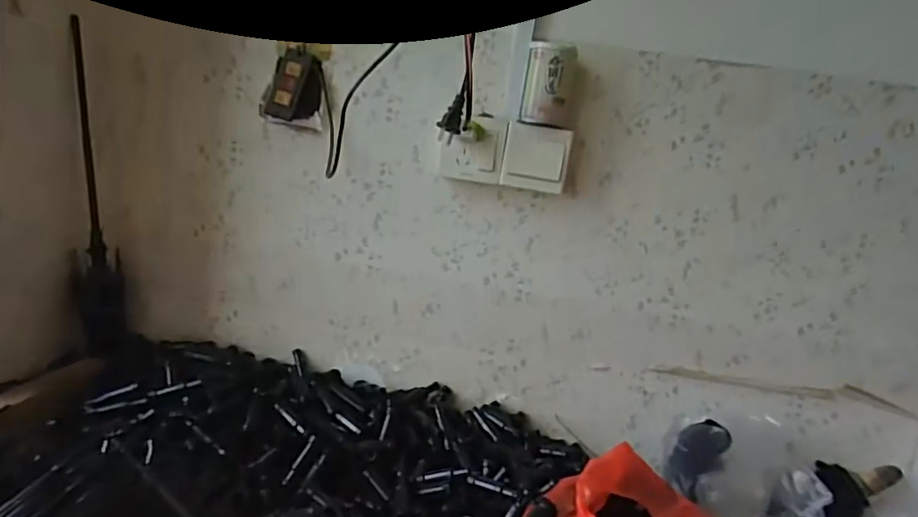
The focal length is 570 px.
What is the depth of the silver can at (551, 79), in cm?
74.0
